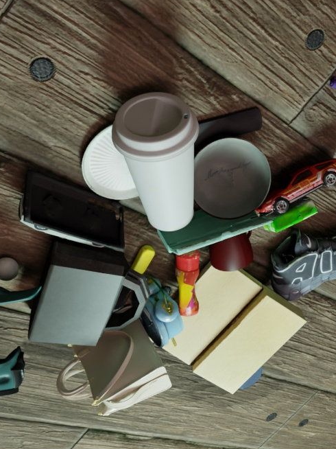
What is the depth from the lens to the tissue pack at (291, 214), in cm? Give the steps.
Edge pixels: (266, 230), (313, 202)
Physical size parallel to the image plane ≈ 10.9 cm
Size in the image = √((313 − 266)² + (230 − 202)²) = 55 px
Focal length ≈ 630 px
Depth = focal length × physical size ÷ size in the image = 630 × 10.9 ÷ 55 = 124.9 cm
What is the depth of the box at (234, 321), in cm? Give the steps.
Edge pixels: (202, 268), (296, 333)
Physical size parallel to the image plane ≈ 24.6 cm
Size in the image = √((296 − 202)² + (333 − 268)²) = 114 px
Depth = focal length × physical size ÷ size in the image = 630 × 24.6 ÷ 114 = 135.9 cm
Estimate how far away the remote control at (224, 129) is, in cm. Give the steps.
Edge pixels: (197, 138), (261, 117)
Physical size parallel to the image plane ≈ 11.8 cm
Size in the image = √((261 − 197)² + (138 − 117)²) = 67 px
Depth = focal length × physical size ÷ size in the image = 630 × 11.8 ÷ 67 = 111.0 cm
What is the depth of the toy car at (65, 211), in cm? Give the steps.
Edge pixels: (22, 197), (124, 234)
Physical size parallel to the image plane ≈ 18.1 cm
Size in the image = √((124 − 22)² + (234 − 197)²) = 109 px
Depth = focal length × physical size ÷ size in the image = 630 × 18.1 ÷ 109 = 104.6 cm
